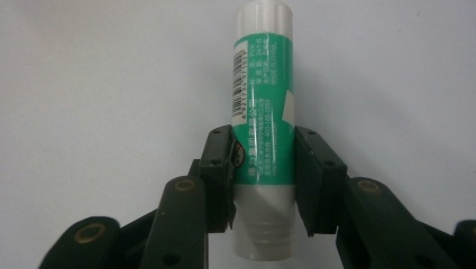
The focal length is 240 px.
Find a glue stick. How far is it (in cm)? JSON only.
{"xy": [263, 95], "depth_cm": 9.4}
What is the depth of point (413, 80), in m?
0.15
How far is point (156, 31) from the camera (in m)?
0.16
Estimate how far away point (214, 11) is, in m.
0.16
